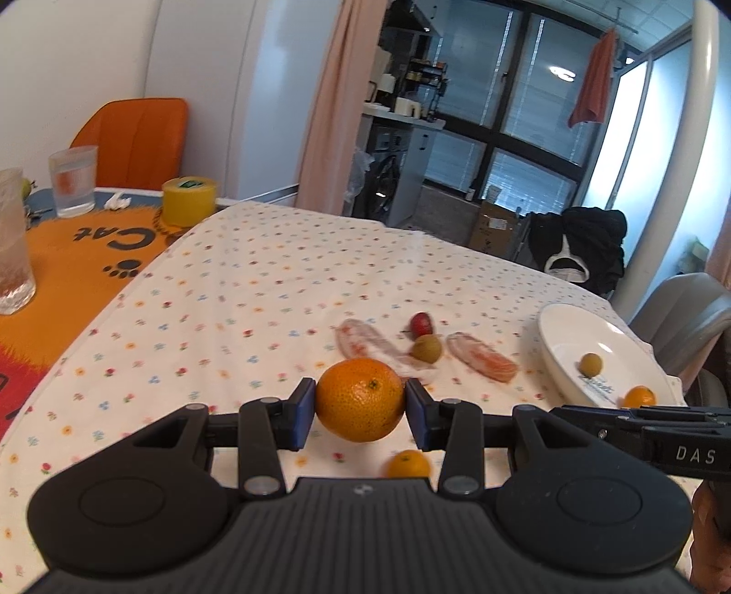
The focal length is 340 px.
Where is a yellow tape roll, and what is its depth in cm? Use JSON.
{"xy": [188, 198], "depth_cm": 38.8}
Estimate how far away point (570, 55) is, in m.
1.778
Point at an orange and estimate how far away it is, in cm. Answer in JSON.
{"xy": [359, 395], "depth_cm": 13.4}
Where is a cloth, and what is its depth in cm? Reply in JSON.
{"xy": [592, 99], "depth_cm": 139.6}
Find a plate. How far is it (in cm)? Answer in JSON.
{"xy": [572, 332], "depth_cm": 36.0}
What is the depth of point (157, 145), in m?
0.770
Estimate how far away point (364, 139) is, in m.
1.495
